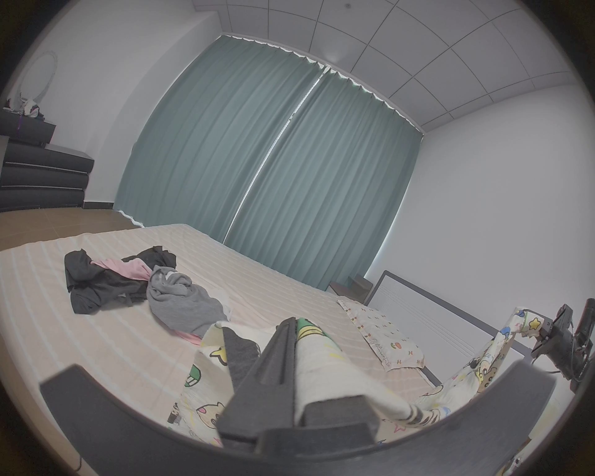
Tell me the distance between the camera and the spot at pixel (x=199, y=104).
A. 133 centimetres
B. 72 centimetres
A
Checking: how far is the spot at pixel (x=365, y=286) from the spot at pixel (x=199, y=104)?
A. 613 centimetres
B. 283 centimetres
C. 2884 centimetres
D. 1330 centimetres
B
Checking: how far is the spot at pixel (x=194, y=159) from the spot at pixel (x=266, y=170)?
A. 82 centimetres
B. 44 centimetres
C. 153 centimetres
A
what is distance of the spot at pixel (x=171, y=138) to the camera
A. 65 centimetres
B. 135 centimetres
B
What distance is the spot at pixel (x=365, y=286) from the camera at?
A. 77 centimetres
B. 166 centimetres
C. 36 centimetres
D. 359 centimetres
B
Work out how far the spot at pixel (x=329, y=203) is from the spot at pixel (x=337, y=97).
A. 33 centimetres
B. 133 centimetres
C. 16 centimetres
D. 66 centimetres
B
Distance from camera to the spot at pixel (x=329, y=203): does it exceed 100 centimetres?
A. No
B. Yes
B
